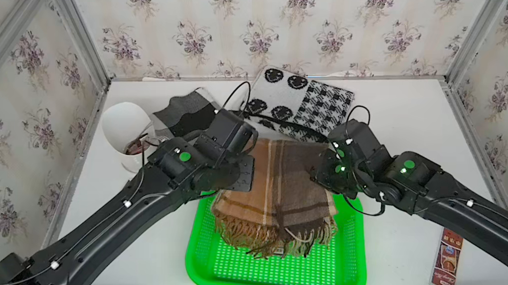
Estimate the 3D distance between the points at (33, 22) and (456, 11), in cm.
113.5
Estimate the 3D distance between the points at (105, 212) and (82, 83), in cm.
82.3
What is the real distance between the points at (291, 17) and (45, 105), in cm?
72.2
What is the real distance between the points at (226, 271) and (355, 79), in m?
0.76
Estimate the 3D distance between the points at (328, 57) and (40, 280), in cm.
101.3
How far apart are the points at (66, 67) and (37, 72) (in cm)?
14.1
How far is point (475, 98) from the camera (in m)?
1.17
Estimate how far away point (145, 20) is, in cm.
109.6
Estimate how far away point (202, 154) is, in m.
0.52
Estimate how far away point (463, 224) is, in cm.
48.3
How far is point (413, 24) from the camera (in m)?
1.13
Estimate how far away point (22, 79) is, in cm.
89.4
